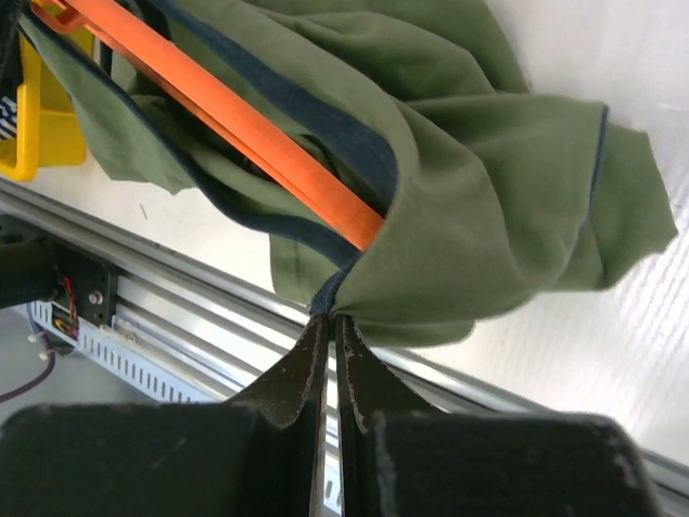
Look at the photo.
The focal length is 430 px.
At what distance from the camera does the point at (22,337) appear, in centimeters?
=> 51.6 cm
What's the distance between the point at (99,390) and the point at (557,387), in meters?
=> 0.456 m
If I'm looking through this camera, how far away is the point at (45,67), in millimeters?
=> 341 mm
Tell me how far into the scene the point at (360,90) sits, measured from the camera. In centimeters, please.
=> 17.8 cm
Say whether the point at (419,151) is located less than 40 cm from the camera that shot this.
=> yep
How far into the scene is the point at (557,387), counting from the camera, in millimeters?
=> 249 mm
